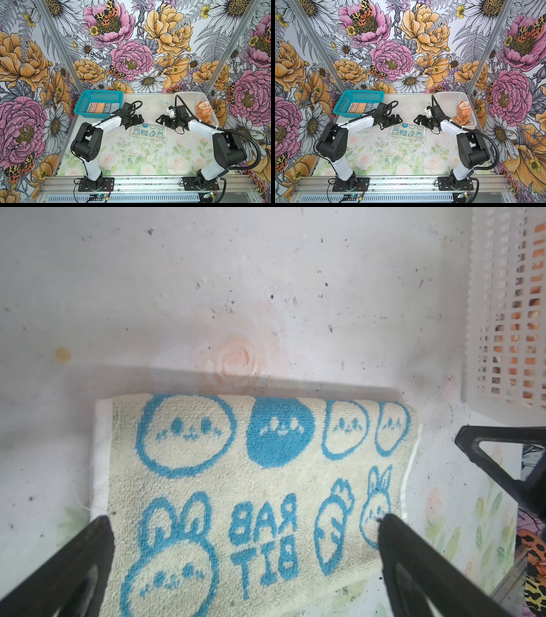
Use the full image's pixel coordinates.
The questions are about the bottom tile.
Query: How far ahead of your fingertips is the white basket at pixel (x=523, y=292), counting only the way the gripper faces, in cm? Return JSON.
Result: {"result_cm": 20.7}
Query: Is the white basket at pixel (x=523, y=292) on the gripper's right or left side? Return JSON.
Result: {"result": "right"}
